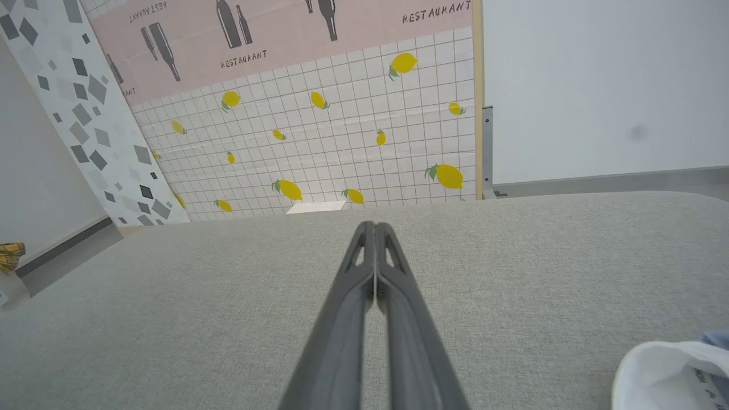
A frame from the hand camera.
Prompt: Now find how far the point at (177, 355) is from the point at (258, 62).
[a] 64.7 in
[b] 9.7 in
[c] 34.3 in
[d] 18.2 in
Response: c

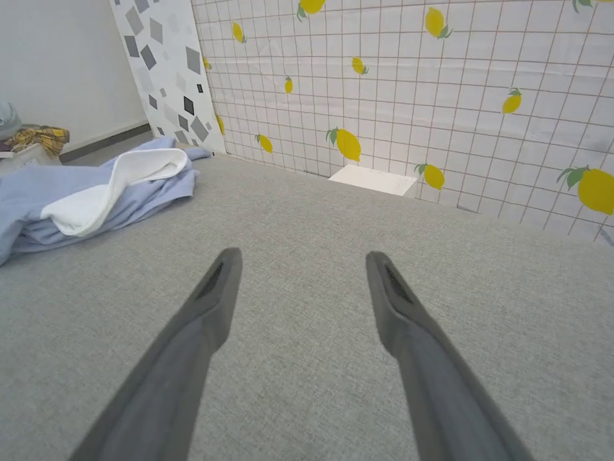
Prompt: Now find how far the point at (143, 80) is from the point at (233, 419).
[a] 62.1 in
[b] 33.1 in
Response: a

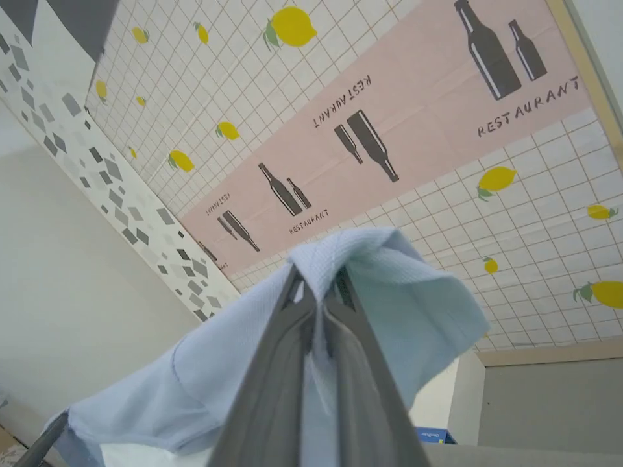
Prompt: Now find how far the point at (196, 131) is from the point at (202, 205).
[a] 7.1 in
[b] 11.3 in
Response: b

